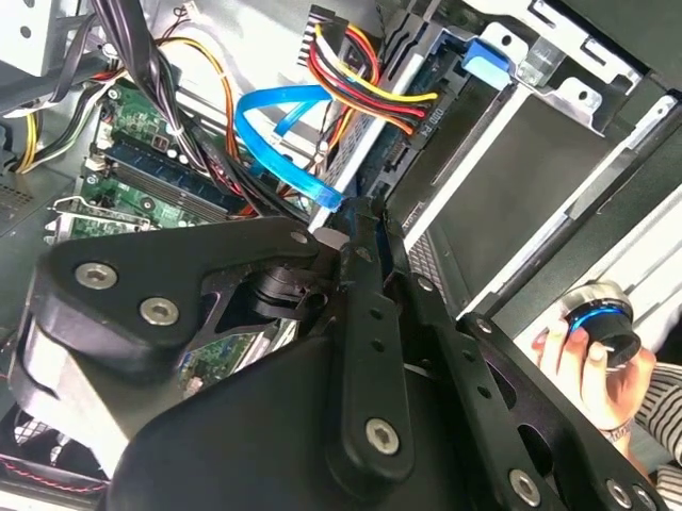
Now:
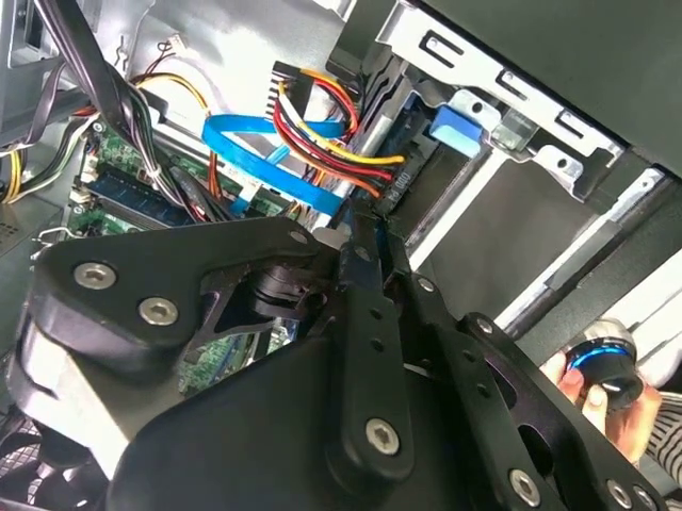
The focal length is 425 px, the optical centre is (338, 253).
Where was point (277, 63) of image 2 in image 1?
[314, 7]
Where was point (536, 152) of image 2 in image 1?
[558, 86]
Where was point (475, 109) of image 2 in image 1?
[505, 42]
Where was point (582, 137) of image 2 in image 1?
[604, 65]
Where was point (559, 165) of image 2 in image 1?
[580, 97]
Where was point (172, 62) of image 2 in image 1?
[186, 28]
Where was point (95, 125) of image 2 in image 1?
[110, 91]
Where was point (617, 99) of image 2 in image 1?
[639, 24]
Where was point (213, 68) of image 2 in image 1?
[227, 35]
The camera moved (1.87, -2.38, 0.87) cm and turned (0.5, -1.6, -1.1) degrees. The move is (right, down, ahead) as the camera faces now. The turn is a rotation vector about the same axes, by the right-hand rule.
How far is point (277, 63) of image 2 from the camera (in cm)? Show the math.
In image 1: (314, 7)
Lens distortion: small
Without the rotation = (314, 7) rotated by (-0.5, 1.6, 1.1) degrees = (331, 12)
Shift in x = 331 - 277 = 54 px
Pixels from centre = 331 - 338 = -7 px
Depth = (focal length × move right - pixels from centre × move ahead) / shift = (425 × 1.87 - (-7) × 0.87) / 54 = (794.75 - (-6.09)) / 54 = 800.84 / 54 = 14.8 cm
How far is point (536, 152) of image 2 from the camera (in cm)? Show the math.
In image 1: (558, 86)
Lens distortion: small
Without the rotation = (558, 86) rotated by (-0.5, 1.6, 1.1) degrees = (576, 92)
Shift in y = 92 - 152 = -60 px
Pixels from centre = 92 - 253 = -161 px
Depth = (focal length × move down - pixels from centre × move ahead) / shift = (425 × (-2.38) - (-161) × 0.87) / (-60) = (-1011.5 - (-140.07)) / (-60) = -871.43 / (-60) = 14.5 cm
